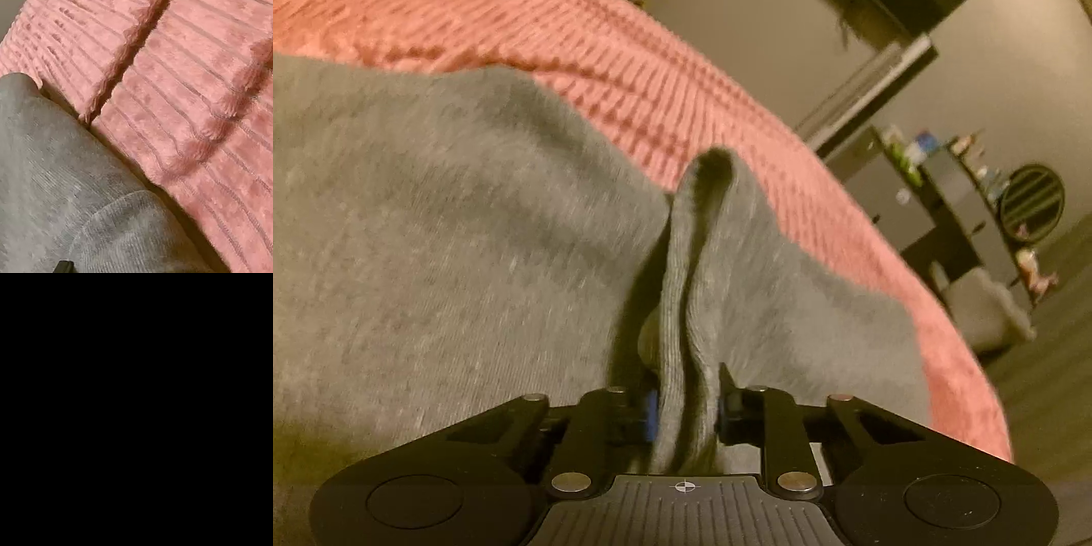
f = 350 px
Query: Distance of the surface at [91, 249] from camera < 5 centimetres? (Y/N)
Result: N
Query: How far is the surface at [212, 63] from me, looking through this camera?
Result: 13.2 centimetres
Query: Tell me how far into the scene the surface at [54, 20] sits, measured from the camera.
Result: 28.6 centimetres
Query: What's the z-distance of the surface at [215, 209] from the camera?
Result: 11.9 centimetres
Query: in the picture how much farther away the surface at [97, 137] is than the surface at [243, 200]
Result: 8.2 centimetres
